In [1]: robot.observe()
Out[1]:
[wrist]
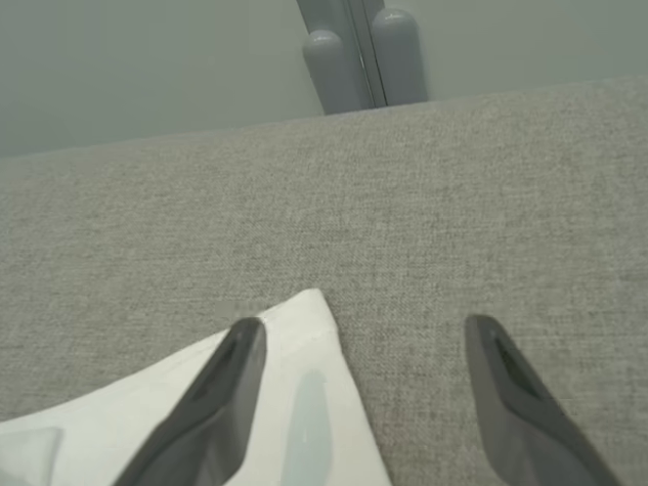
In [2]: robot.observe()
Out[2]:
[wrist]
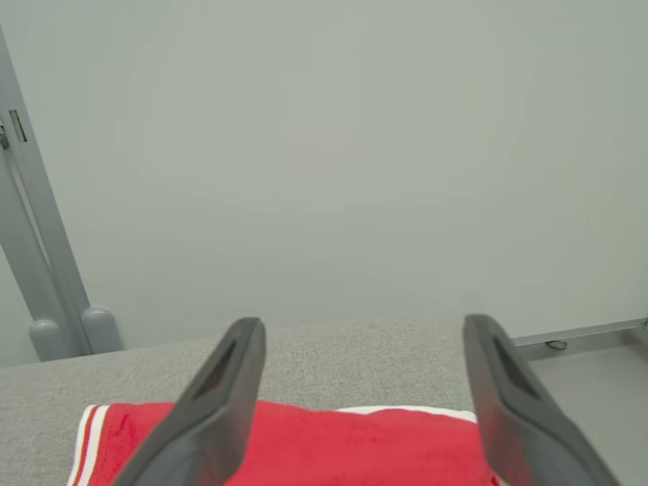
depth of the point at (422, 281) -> 736 mm.
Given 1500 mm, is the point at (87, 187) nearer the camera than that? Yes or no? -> Yes.
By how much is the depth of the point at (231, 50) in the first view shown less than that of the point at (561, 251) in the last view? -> 278 mm.
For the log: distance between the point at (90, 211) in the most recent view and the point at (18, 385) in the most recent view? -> 324 mm.
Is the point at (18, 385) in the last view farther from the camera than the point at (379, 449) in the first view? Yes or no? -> Yes.
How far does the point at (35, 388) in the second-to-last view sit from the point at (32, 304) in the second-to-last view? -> 36 mm.
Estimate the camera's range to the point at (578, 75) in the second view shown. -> 632 mm.
